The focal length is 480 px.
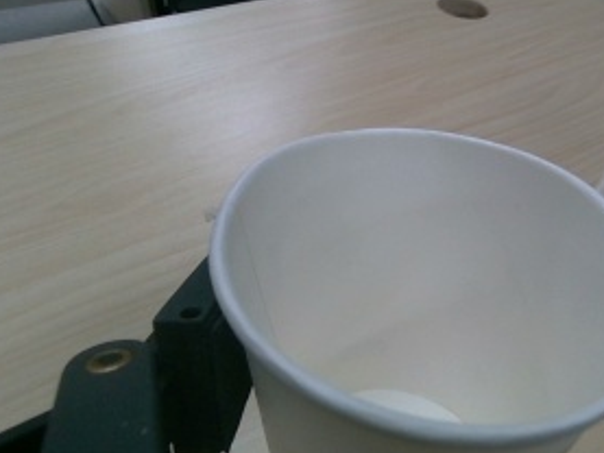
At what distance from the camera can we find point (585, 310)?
0.073m

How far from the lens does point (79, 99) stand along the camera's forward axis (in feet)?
1.020

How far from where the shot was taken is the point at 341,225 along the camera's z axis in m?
0.094

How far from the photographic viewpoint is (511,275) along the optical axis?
0.090 meters

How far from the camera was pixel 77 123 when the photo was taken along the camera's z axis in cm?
29.5

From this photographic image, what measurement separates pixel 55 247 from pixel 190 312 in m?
0.183

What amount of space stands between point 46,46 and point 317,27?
7.68 inches

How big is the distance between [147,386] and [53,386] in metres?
0.146

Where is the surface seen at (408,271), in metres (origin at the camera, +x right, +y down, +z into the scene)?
(0.024, 0.010, 0.102)

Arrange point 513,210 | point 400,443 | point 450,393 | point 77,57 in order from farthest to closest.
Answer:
1. point 77,57
2. point 450,393
3. point 513,210
4. point 400,443

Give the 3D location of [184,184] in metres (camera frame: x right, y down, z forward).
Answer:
(-0.061, -0.022, 0.260)

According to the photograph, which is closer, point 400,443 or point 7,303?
point 400,443

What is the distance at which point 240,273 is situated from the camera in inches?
2.97

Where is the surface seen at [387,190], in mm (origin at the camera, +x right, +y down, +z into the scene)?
(17, -7, 93)

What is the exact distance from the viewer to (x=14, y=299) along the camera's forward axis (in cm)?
21.2

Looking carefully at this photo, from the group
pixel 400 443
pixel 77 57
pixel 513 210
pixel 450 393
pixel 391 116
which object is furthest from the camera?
pixel 77 57

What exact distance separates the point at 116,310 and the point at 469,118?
0.240m

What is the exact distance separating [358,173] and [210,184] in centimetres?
18.0

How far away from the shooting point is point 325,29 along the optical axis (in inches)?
15.27

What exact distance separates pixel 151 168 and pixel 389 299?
7.72 inches

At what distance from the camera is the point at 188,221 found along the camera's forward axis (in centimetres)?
24.3

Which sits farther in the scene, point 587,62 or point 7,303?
point 587,62
